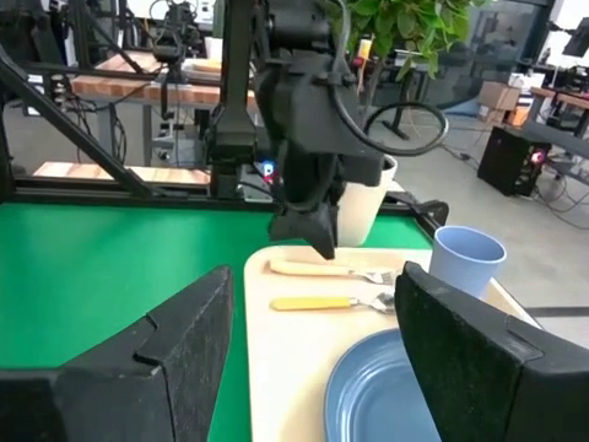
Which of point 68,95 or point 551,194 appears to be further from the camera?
point 551,194

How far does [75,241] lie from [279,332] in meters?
0.325

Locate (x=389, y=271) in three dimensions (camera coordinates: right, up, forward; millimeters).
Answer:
(133, -71, 556)

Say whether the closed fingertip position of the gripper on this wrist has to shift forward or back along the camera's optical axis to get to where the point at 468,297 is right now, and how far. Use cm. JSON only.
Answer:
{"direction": "back", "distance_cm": 2.6}

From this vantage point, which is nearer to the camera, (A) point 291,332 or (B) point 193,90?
(A) point 291,332

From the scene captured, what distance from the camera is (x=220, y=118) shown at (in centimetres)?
60.9

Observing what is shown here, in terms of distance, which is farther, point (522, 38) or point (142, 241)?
point (522, 38)

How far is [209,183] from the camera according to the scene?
2.396 ft

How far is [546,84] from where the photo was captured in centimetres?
351.6

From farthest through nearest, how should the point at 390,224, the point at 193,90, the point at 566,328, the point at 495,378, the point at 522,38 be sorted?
the point at 522,38
the point at 566,328
the point at 193,90
the point at 390,224
the point at 495,378

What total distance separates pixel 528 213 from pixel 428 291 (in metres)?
3.348

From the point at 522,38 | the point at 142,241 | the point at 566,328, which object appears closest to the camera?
the point at 142,241

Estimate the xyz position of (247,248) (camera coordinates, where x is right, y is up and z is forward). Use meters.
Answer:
(-0.070, -0.040, 0.583)

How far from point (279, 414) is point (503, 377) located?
0.326 meters

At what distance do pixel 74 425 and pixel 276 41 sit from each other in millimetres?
350

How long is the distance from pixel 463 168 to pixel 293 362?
3.564 meters

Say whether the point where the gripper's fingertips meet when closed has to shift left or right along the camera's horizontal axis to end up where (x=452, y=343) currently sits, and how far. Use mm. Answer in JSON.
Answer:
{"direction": "right", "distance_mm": 21}

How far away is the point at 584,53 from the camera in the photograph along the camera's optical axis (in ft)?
11.009

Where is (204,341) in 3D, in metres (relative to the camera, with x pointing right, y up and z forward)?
(-0.017, -0.023, 0.076)

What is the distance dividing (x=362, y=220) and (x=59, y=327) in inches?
15.99

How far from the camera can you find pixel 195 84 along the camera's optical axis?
1.371m

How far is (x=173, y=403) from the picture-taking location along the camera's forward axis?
6.1 centimetres

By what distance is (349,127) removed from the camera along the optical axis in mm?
333

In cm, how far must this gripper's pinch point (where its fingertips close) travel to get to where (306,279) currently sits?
41.9

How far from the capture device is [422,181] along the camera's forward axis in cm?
320.2

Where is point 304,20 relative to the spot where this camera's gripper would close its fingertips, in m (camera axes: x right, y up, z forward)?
(-0.001, 0.185, 0.219)

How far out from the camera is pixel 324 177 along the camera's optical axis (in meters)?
0.387
